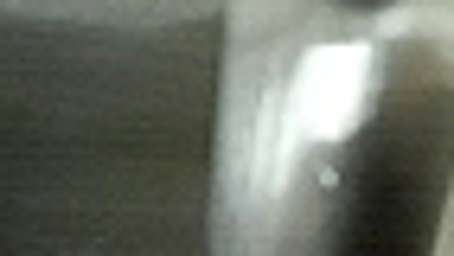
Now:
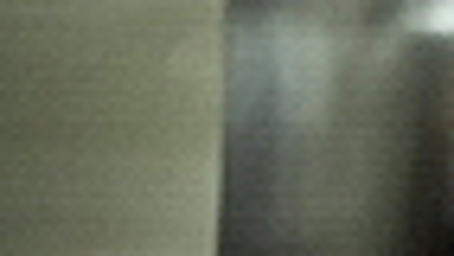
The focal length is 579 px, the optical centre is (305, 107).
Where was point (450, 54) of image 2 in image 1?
moved
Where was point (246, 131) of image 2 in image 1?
moved
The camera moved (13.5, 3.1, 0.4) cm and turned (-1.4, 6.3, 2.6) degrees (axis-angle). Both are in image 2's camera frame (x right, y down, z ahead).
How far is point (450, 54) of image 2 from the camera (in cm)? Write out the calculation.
Match in image 1: it moved, so can't triangulate
Estimated depth ≈ 8.7 cm
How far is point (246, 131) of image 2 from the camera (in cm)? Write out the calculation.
Match in image 1: it moved, so can't triangulate
Estimated depth ≈ 9.3 cm
